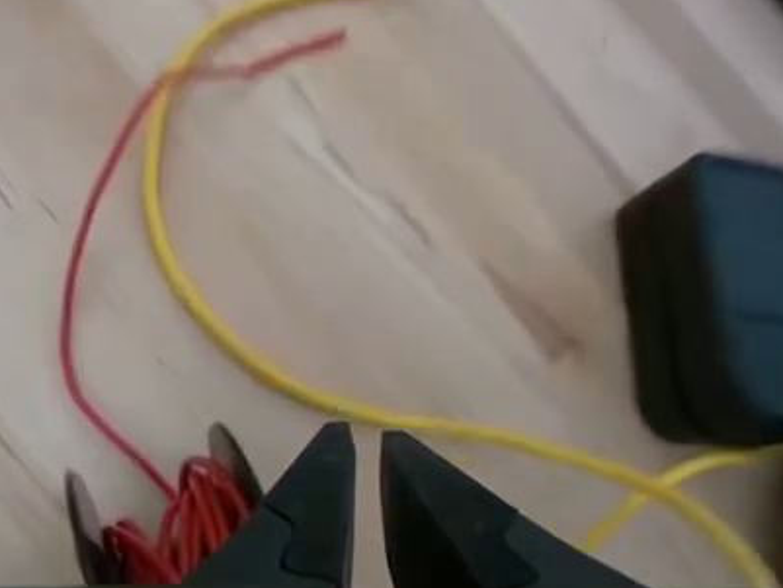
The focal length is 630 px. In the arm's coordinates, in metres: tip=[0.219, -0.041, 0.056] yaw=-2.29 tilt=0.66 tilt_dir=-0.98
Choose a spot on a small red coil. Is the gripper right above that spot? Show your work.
Small red coil: pixel (178, 528)
Spot straight below the gripper: (297, 478)
Error right in the picture ≈ -0.032 m
Error up in the picture ≈ -0.013 m
Picture right, in the arm's axes = (cos(yaw), sin(yaw)) = (cos(-2.29), sin(-2.29)) = (-0.659, -0.752)
Picture up, in the arm's axes = (-sin(yaw), cos(yaw)) = (0.752, -0.659)
Move = error right × picture right + error up × picture up = -0.032 × (-0.659, -0.752) + (-0.013) × (0.752, -0.659) = (0.011, 0.033) m
New position = tip + move = (0.219, -0.041) + (0.011, 0.033) = (0.230, -0.008) m
Distance to move = √(0.011² + 0.033²) = 0.035 m
Lined up (within 0.02 m)? 0.035 ≥ 0.02, so no
